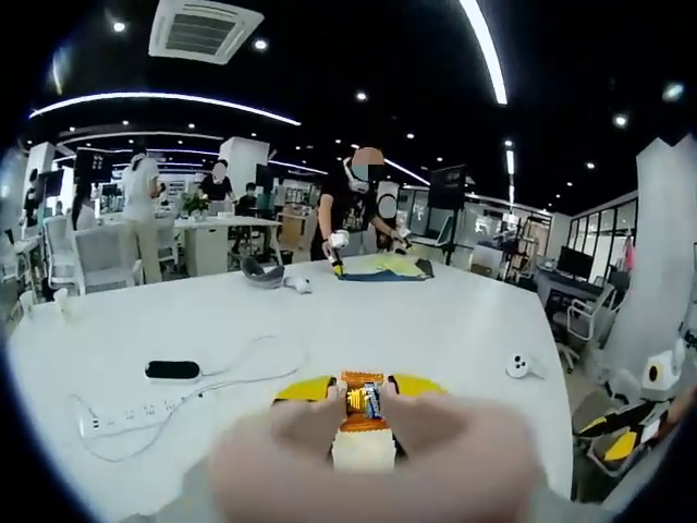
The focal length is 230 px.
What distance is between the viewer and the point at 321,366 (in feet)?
1.386

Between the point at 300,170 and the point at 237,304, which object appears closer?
the point at 237,304

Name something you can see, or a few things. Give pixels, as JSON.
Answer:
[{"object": "power strip", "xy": [130, 415]}]

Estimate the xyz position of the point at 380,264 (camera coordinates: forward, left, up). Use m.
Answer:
(1.340, -0.141, 0.025)

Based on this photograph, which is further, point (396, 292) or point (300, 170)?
point (300, 170)

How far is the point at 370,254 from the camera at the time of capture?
1692 mm

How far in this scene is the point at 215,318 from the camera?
1.652 feet

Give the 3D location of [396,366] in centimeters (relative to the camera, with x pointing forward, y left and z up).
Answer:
(45.2, -8.6, -20.7)

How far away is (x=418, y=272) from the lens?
1.263 m

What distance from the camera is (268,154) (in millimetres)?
5025

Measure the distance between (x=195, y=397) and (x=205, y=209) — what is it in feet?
9.539

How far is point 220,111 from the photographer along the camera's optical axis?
3.184m

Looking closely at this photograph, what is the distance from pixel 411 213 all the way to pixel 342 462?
6.477m

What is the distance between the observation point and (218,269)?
7.731 feet

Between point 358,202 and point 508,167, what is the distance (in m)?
4.274

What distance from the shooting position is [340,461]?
22.0 cm

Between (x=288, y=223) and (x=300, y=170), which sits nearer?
(x=288, y=223)

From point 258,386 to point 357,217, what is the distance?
1.337m
